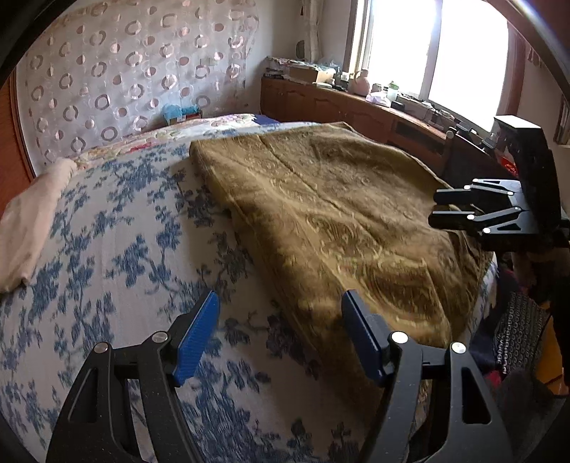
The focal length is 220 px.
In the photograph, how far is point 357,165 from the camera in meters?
0.262

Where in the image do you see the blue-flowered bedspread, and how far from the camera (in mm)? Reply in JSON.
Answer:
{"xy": [107, 249], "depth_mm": 149}

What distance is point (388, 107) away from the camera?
111.0 centimetres

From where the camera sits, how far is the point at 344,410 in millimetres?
93

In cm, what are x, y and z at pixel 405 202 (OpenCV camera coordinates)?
(13.8, -4.1, 21.1)

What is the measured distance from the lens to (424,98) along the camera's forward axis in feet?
3.604

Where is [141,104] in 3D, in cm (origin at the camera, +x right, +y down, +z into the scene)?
(-112.4, -111.3, 127.9)

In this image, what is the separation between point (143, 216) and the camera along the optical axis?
0.595ft

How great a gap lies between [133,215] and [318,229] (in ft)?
0.570

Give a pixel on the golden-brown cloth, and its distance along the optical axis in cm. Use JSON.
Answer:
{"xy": [338, 213], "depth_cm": 18.7}

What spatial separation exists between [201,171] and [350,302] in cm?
20.2

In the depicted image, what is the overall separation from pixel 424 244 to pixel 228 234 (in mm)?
167

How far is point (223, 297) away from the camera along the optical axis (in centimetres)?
13.7

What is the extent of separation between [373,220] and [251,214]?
0.350ft

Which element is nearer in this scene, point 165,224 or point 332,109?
point 165,224

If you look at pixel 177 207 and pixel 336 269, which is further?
pixel 177 207

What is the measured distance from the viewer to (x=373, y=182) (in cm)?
23.9

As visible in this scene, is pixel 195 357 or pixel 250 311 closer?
pixel 195 357

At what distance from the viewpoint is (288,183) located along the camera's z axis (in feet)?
0.733
